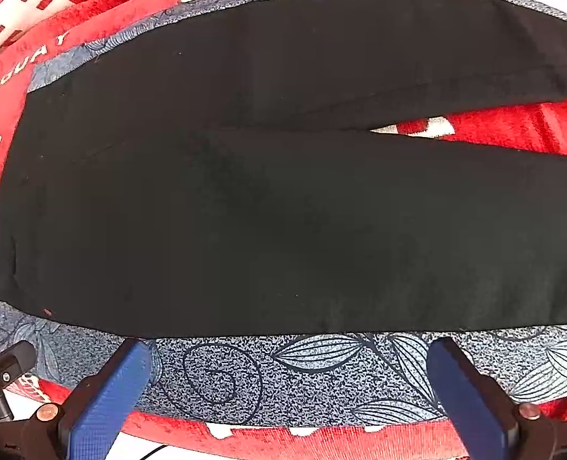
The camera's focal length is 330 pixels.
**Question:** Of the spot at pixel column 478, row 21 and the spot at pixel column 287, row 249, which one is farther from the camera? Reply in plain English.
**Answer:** It would be the spot at pixel column 478, row 21.

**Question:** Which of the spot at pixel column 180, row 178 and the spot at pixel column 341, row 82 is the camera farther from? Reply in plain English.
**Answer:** The spot at pixel column 341, row 82, by depth.

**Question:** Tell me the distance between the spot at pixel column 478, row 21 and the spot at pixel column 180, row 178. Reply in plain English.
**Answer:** Roughly 26.2 centimeters in a straight line.

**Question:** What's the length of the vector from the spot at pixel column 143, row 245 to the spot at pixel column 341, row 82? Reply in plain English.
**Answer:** roughly 15.9 centimeters

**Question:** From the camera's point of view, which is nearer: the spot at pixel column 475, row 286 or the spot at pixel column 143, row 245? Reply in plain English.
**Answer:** The closer one is the spot at pixel column 475, row 286.

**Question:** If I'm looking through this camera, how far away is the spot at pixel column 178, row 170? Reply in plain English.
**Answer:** Approximately 16.6 centimeters.

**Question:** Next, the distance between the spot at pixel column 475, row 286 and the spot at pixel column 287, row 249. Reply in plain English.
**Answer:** 10.1 centimeters

